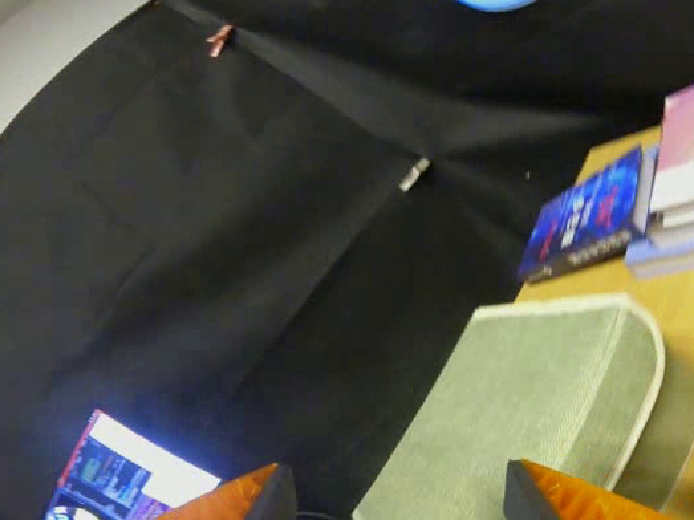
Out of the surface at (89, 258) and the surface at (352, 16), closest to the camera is the surface at (352, 16).
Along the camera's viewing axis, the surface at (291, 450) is 1046 mm out.
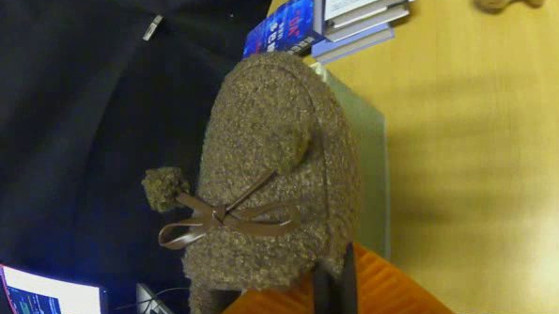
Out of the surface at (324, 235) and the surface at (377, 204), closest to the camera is the surface at (324, 235).
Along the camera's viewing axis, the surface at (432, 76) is 408 mm out.
